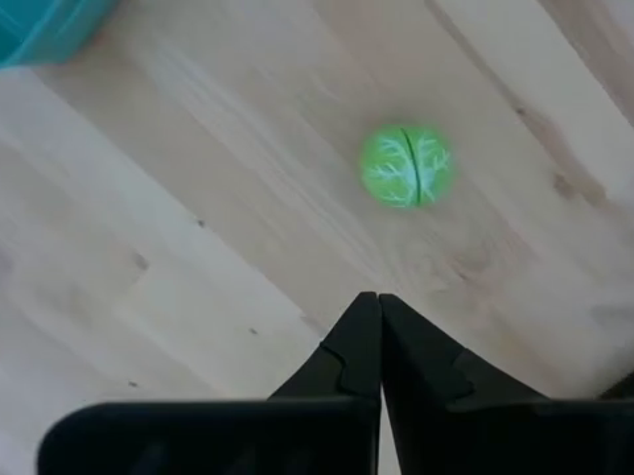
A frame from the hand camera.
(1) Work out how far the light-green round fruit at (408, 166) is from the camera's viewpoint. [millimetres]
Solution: 226
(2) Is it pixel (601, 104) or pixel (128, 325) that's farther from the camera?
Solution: pixel (128, 325)
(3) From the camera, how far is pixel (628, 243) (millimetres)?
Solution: 271
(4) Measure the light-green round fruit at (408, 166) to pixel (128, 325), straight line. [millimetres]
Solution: 220
